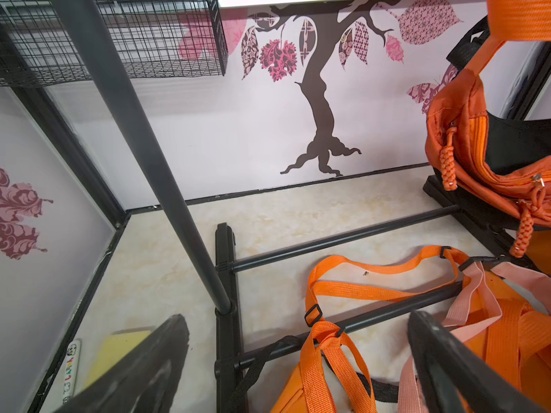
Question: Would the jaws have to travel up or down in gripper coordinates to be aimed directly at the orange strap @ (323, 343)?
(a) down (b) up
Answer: (a) down

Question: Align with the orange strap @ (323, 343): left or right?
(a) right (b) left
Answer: (a) right

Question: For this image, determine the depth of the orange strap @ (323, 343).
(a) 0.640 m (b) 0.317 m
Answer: (b) 0.317 m

